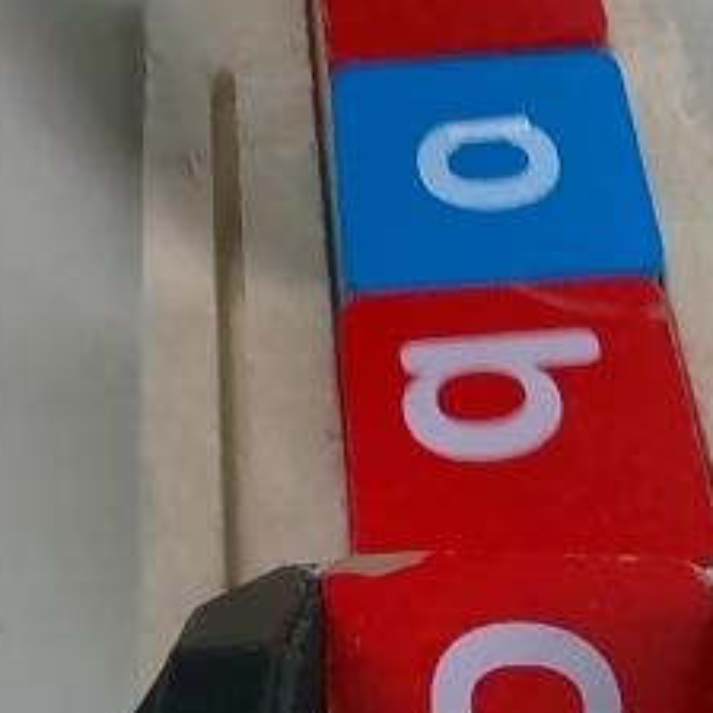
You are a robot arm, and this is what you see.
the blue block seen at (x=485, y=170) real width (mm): 29
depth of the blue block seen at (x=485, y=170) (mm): 120
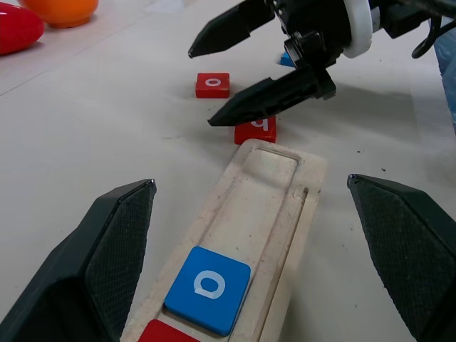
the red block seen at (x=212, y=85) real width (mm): 29
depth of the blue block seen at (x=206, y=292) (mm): 121
